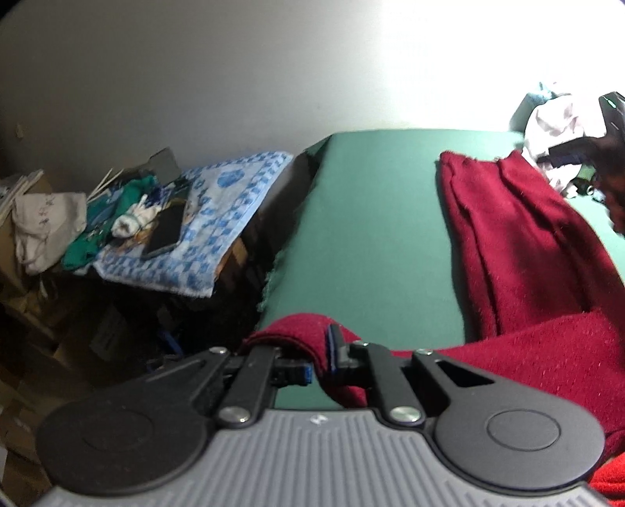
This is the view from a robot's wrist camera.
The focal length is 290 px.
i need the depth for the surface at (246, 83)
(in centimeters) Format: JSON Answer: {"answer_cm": 65.4}
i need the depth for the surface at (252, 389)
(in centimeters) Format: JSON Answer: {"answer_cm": 7.0}
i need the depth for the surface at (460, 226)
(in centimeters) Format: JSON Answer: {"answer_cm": 37.5}
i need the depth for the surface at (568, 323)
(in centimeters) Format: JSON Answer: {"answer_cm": 21.7}
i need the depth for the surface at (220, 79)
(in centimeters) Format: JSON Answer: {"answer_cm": 64.4}
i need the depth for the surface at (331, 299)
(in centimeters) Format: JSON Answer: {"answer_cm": 34.7}
